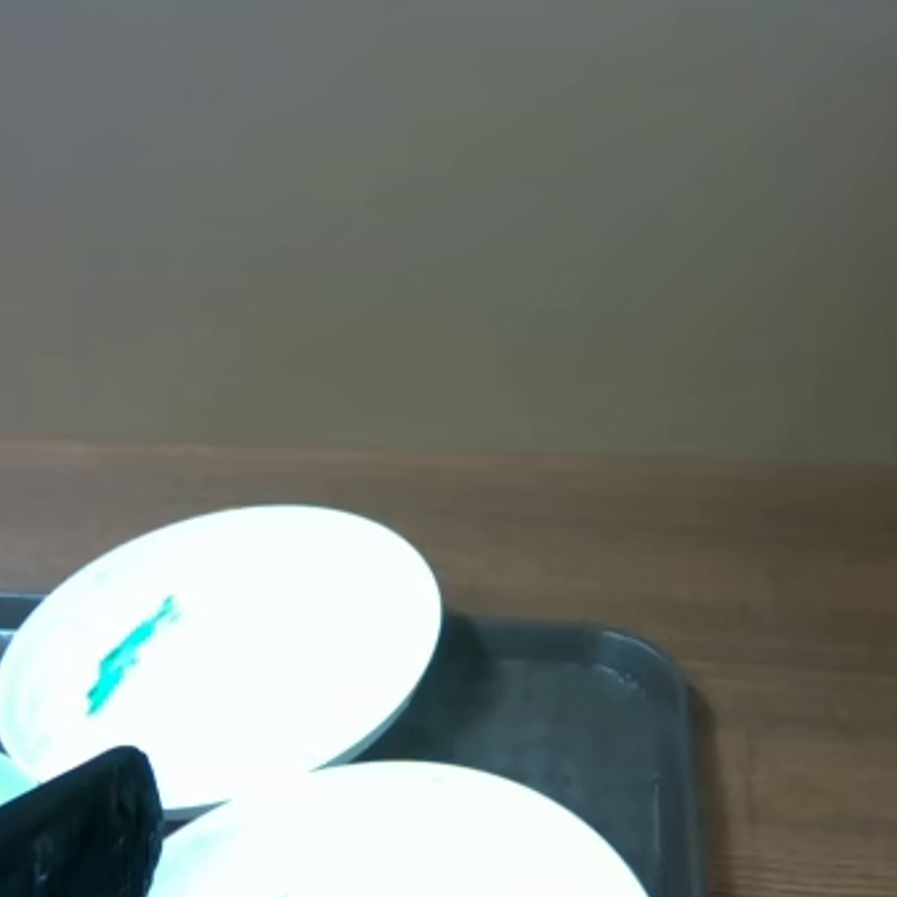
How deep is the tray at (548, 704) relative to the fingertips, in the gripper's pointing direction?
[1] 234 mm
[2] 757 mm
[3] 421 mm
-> 1
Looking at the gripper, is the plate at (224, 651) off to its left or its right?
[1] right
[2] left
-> 2
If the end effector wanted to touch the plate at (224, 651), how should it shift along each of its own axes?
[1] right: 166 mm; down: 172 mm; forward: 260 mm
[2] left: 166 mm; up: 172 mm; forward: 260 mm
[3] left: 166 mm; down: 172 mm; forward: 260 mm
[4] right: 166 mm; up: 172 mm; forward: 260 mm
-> 3
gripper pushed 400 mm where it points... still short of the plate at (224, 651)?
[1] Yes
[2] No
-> 2
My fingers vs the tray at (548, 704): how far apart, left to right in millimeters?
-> Left: 13 mm
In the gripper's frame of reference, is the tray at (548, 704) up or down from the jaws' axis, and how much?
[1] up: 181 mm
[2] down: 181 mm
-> 2
